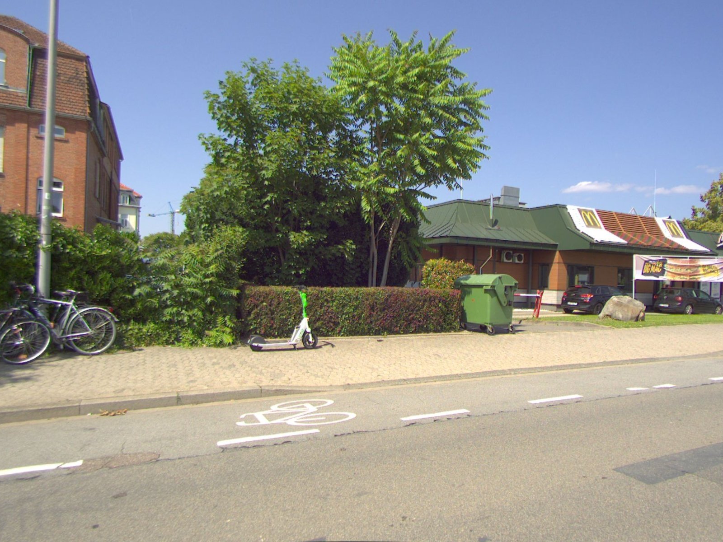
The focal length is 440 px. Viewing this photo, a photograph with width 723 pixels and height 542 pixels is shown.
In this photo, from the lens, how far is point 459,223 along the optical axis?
2163cm

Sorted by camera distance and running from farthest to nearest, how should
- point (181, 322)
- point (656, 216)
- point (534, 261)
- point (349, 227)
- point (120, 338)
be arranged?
point (656, 216), point (534, 261), point (349, 227), point (181, 322), point (120, 338)

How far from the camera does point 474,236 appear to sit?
21.1 meters

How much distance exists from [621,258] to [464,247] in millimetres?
9666

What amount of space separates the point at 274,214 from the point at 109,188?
122ft

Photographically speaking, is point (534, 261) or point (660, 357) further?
point (534, 261)

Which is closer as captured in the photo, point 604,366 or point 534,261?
point 604,366

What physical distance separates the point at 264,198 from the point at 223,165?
1614mm

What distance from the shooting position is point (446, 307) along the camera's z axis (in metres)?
10.8

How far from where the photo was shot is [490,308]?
1087cm

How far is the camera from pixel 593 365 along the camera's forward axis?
8007 mm

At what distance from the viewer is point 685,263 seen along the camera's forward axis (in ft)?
61.3

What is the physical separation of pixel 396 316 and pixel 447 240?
13.6 metres

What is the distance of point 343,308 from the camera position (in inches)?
376

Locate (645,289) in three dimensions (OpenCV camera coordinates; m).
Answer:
(16.76, 1.07, 26.50)

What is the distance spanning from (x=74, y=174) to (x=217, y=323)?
21.8m

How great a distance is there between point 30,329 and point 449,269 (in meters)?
16.7

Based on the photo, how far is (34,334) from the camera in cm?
688

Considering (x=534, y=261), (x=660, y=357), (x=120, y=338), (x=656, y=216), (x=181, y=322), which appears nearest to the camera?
(x=120, y=338)

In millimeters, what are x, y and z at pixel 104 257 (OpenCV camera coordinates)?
(-4386, -224, 7504)

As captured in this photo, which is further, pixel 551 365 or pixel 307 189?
pixel 307 189

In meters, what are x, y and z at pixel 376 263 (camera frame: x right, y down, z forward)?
(0.41, -0.20, 12.61)

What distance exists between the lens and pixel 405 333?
10.1 metres
